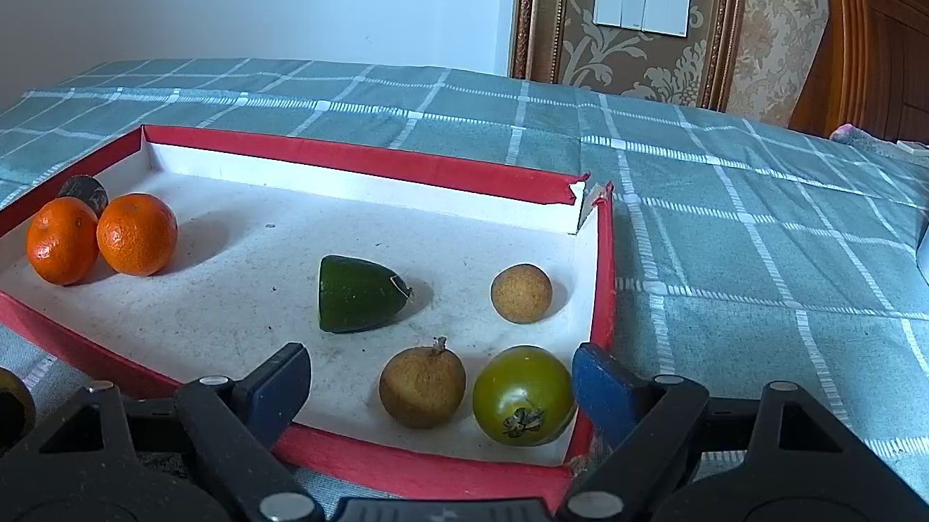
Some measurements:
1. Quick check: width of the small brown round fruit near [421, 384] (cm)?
3.0 cm.
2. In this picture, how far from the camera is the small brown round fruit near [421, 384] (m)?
0.166 m.
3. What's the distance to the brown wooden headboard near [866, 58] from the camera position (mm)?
724 mm.
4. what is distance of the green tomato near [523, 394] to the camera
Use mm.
157 mm.
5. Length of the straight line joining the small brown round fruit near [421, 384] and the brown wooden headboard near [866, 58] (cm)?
106.5 cm.
